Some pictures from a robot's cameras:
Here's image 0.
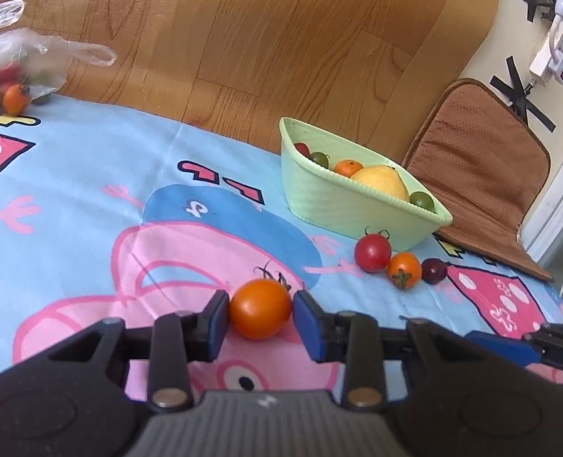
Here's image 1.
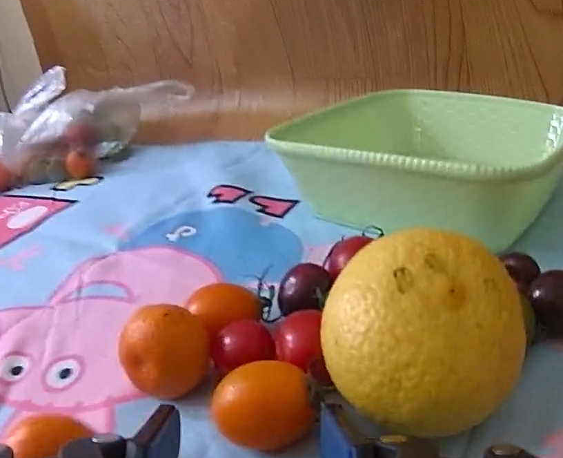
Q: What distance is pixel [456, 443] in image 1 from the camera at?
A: 6.0 inches
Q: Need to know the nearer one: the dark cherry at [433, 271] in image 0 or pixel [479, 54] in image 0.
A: the dark cherry at [433, 271] in image 0
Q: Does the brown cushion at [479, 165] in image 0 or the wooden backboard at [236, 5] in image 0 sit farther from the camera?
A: the brown cushion
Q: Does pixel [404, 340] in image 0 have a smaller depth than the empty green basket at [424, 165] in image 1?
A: yes
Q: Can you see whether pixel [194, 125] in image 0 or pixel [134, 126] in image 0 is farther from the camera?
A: pixel [194, 125] in image 0
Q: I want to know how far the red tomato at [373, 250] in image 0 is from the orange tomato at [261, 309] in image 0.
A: 5.1 inches
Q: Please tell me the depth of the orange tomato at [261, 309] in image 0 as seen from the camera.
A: 5.5 inches
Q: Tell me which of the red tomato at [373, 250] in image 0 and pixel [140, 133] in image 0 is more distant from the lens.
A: pixel [140, 133] in image 0
